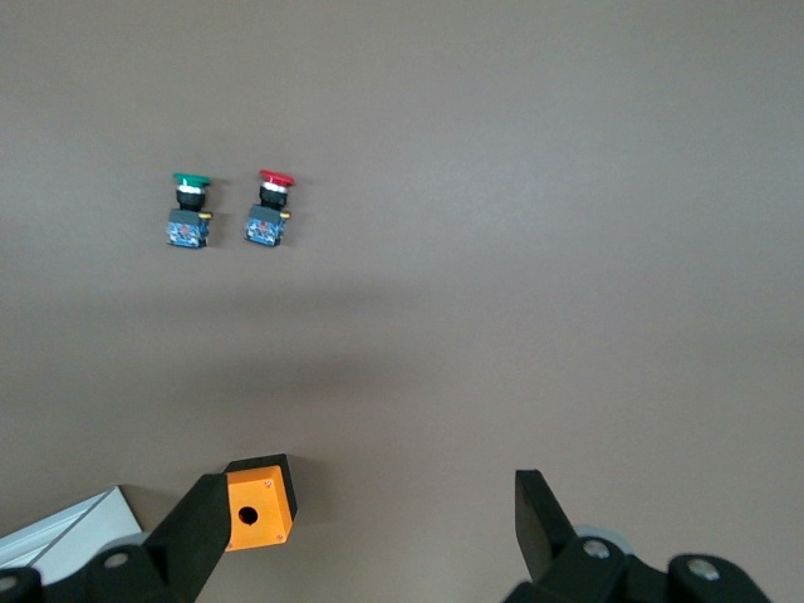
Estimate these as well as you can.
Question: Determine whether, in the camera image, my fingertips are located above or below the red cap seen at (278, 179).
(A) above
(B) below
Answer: (B) below

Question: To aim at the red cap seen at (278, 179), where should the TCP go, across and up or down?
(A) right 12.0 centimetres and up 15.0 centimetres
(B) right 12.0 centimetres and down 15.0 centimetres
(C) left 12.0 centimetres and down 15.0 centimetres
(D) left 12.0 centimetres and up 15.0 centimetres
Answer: (D) left 12.0 centimetres and up 15.0 centimetres

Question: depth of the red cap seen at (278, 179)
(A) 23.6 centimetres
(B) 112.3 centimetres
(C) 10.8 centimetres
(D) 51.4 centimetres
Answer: (D) 51.4 centimetres

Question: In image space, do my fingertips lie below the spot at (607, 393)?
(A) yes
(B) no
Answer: (A) yes

